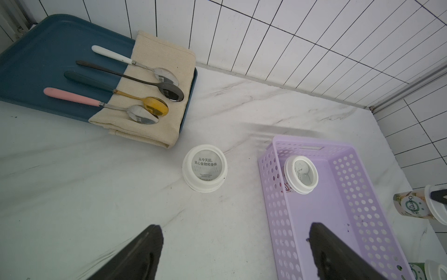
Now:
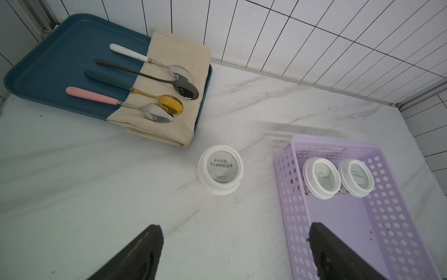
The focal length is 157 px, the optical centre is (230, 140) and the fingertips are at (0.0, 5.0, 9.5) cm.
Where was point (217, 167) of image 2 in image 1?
[201, 166]
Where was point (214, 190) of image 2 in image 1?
[198, 188]
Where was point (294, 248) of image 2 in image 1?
[277, 241]
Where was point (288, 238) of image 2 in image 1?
[272, 233]
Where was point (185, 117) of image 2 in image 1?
[171, 118]
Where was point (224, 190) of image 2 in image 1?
[209, 188]
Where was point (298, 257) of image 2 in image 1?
[280, 250]
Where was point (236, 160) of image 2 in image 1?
[220, 159]
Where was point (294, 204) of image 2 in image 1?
[276, 200]
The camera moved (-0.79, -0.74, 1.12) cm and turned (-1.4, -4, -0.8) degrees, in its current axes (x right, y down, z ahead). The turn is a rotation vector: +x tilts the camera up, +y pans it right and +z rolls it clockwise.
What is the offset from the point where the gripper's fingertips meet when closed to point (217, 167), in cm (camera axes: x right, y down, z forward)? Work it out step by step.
Same point in image 1: (201, 166)
Lens distortion: small
With the camera's turn undone = (201, 166) rotated by (1.4, 4, 0.8) degrees = (212, 161)
Parallax in y = 161 - 167 = -6 px, too small to triangulate
Depth by eye ≈ 24.0 cm
Right of the camera ≈ -2.0 cm
Down from the camera ≈ 3.9 cm
Offset = (right, down, depth) - fingertips = (-2.0, 3.9, 24.0) - (0.0, 5.0, 9.5) = (-2.0, -1.1, 14.5) cm
Between the fingers? no
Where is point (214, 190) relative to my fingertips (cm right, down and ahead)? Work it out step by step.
Same point in image 1: (198, 188)
Lens distortion: small
With the camera's turn undone = (198, 188) rotated by (1.4, 4, 0.8) degrees = (209, 183)
Parallax in y = 183 - 190 = -7 px, too small to triangulate
Depth by eye ≈ 22.2 cm
Right of the camera ≈ -2.3 cm
Down from the camera ≈ 6.6 cm
Offset = (right, down, depth) - fingertips = (-2.3, 6.6, 22.2) - (0.0, 5.0, 9.5) = (-2.3, 1.6, 12.7) cm
Between the fingers? no
